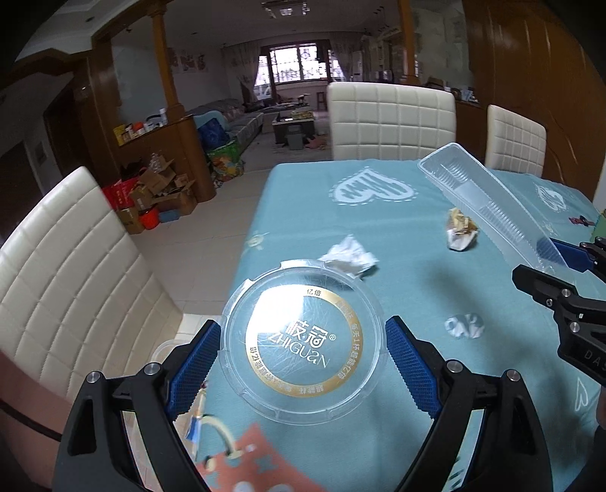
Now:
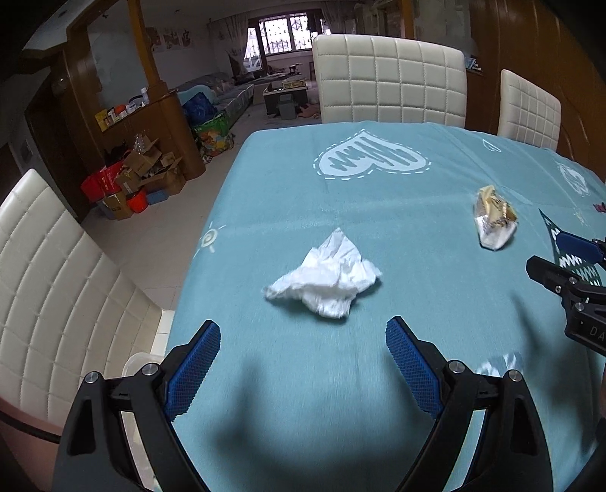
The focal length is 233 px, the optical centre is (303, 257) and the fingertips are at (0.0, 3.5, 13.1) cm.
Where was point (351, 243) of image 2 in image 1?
[358, 244]
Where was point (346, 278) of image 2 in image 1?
[356, 261]
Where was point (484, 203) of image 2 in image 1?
[453, 220]
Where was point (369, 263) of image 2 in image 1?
[371, 254]
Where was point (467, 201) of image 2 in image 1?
[442, 219]
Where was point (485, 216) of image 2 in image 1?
[454, 228]
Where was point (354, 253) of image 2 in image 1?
[361, 250]
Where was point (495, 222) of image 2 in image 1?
[459, 231]
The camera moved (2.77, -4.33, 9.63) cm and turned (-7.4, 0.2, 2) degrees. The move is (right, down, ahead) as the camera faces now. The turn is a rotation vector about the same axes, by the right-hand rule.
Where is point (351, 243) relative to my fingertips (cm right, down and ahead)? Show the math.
In image 1: (358, 244)
Lens distortion: small
Without the rotation = (358, 244) rotated by (7.4, -0.2, -2) degrees = (357, 212)
Parallax in y = 212 − 243 = -31 px
Pixels from centre = 212 − 257 = -45 px
Depth = (focal length × move down − pixels from centre × move ahead) / parallax = (233 × (-4.33) − (-45) × 9.63) / (-31) = (-1008.89 − (-433.35)) / (-31) = -575.54 / (-31) = 18.6 cm
Right of the camera = (x − centre x) × depth / focal length = (351 − 303) × 18.6 / 233 = 3.8 cm
Down from the camera = (y − centre y) × depth / focal length = (243 − 257) × 18.6 / 233 = -1.1 cm
Offset = (right, down, depth) − fingertips = (3.8, -1.1, 18.6) − (0.0, 3.5, 13.1) = (3.8, -4.6, 5.5) cm
Between the fingers? no
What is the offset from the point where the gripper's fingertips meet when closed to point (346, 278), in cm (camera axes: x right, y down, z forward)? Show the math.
In image 1: (356, 261)
Lens distortion: small
Without the rotation = (356, 261) rotated by (7.4, -0.2, -2) degrees = (355, 229)
Parallax in y = 229 − 278 = -49 px
Pixels from centre = 229 − 257 = -28 px
Depth = (focal length × move down − pixels from centre × move ahead) / parallax = (233 × (-4.33) − (-28) × 9.63) / (-49) = (-1008.89 − (-269.64)) / (-49) = -739.25 / (-49) = 15.1 cm
Right of the camera = (x − centre x) × depth / focal length = (346 − 303) × 15.1 / 233 = 2.8 cm
Down from the camera = (y − centre y) × depth / focal length = (278 − 257) × 15.1 / 233 = 1.4 cm
Offset = (right, down, depth) − fingertips = (2.8, 1.4, 15.1) − (0.0, 3.5, 13.1) = (2.8, -2.1, 2.0) cm
Between the fingers? no
